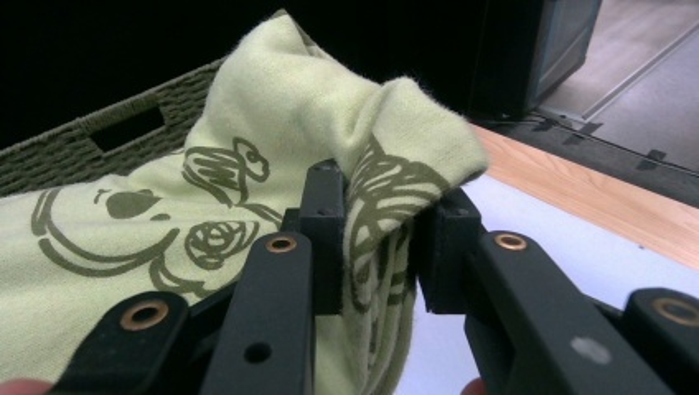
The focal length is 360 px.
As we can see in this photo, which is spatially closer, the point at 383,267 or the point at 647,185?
the point at 383,267

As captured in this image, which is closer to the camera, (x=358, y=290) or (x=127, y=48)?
(x=358, y=290)

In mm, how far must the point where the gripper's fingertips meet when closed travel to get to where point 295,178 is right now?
37

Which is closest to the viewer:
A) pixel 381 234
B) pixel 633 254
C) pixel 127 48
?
pixel 381 234

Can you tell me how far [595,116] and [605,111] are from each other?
6.5 centimetres

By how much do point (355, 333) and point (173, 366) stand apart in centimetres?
4.2

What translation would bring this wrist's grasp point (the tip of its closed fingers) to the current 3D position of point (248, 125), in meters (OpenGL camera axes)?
(-0.046, 0.033, -0.021)

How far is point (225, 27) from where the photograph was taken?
98.5cm

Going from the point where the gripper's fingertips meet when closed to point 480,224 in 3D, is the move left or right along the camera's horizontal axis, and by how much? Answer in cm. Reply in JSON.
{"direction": "right", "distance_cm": 2.0}

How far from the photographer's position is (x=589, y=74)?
184.8cm

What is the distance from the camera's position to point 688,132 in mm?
1426

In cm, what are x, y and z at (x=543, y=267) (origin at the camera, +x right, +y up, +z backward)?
(3.6, -1.3, -6.7)

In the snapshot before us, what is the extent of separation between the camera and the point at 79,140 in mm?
392

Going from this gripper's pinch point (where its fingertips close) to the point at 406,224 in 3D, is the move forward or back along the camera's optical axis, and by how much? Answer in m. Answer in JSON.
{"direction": "back", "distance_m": 0.023}

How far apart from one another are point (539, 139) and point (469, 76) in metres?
0.46

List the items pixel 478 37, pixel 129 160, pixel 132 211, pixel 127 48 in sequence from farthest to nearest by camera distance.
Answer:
1. pixel 478 37
2. pixel 127 48
3. pixel 129 160
4. pixel 132 211

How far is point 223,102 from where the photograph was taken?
0.449 ft

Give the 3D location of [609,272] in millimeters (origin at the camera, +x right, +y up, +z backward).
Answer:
(217, -63, -297)

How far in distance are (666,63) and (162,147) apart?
239.2cm

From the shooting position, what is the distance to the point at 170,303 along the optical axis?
6.1 centimetres

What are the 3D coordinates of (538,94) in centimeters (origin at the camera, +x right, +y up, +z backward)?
(80.7, 43.9, -152.1)

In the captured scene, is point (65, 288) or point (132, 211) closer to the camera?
point (65, 288)

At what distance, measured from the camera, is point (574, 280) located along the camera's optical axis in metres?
0.30

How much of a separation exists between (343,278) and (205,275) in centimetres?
5.6

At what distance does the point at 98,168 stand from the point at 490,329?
476mm

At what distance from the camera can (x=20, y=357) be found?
97 mm

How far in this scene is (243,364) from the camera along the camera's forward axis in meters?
0.05
